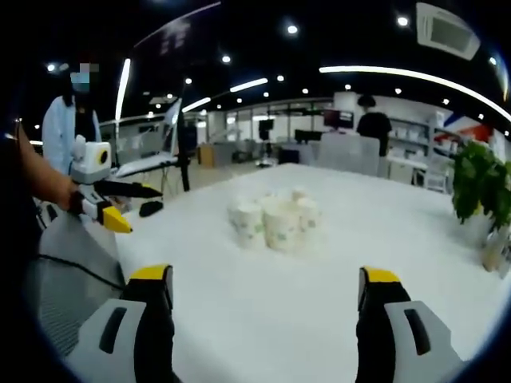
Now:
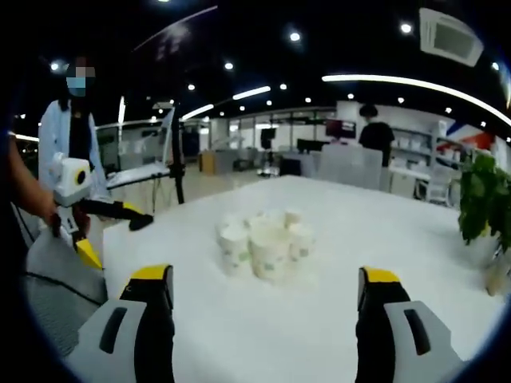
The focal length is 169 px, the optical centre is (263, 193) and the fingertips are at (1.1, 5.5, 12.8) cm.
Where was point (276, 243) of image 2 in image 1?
[287, 213]
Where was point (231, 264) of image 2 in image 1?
[247, 235]
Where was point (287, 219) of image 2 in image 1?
[295, 196]
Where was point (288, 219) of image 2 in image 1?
[296, 195]
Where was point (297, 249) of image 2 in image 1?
[306, 220]
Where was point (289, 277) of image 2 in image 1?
[299, 247]
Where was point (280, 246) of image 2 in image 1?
[291, 217]
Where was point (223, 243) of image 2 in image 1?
[238, 219]
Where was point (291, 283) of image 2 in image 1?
[302, 252]
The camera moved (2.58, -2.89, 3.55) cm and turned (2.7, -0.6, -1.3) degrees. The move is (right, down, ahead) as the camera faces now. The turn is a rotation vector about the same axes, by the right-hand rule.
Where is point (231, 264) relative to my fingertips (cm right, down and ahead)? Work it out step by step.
Match in image 1: (247, 235)
Lens distortion: too large to triangulate
Depth ≈ 28.0 cm
Right of the camera ≈ -5.6 cm
Down from the camera ≈ 12.6 cm
Offset = (right, down, depth) − fingertips = (-5.6, 12.6, 28.0) − (1.1, 5.5, 12.8) = (-6.7, 7.1, 15.2) cm
If I closed now, would that point be between the fingertips? no
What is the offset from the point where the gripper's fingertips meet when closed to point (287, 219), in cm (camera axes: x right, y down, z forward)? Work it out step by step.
Match in image 1: (295, 196)
Lens distortion: too large to triangulate
Depth ≈ 37.4 cm
Right of the camera ≈ 5.5 cm
Down from the camera ≈ 5.8 cm
Offset = (right, down, depth) − fingertips = (5.5, 5.8, 37.4) − (1.1, 5.5, 12.8) = (4.4, 0.3, 24.6) cm
If I closed now, would that point be between the fingertips? no
